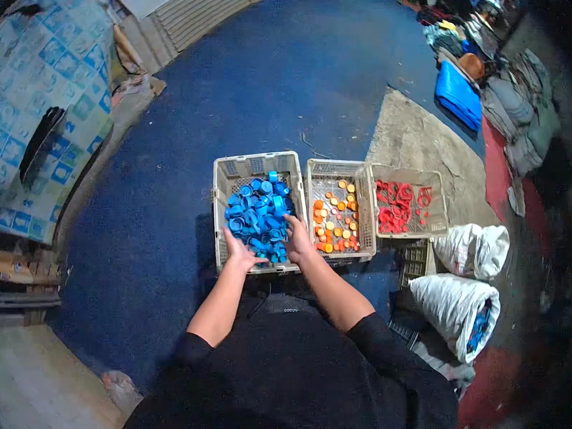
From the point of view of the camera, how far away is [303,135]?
63.77 inches

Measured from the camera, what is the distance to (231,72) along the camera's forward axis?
167.3cm

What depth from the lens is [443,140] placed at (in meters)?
1.672

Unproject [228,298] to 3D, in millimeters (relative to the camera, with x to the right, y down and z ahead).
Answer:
(-128, 192, 464)

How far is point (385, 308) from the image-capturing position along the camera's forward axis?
138.2 centimetres

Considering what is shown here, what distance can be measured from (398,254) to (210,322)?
54.42 inches

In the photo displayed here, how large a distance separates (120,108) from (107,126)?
19.9 cm

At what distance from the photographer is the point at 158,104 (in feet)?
4.997

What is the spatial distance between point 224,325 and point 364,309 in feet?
0.987

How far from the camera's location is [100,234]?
1276 millimetres

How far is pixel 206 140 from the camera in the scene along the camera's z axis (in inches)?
60.46

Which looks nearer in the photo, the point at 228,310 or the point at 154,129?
the point at 228,310

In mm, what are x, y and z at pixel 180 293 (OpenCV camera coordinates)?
(-720, 550, 1318)

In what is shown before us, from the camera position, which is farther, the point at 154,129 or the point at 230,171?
the point at 154,129

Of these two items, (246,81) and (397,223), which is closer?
(397,223)

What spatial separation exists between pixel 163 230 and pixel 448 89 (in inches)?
134.63

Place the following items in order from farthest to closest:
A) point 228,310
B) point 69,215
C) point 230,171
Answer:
point 69,215 > point 230,171 > point 228,310

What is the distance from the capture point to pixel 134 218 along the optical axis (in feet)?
4.477

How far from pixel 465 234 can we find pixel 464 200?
972mm

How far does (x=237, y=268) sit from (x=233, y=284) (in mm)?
42

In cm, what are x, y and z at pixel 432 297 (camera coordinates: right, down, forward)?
(78.0, 42.0, 89.6)

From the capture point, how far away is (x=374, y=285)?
4.762 ft

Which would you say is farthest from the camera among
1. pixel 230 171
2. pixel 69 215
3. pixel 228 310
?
pixel 69 215
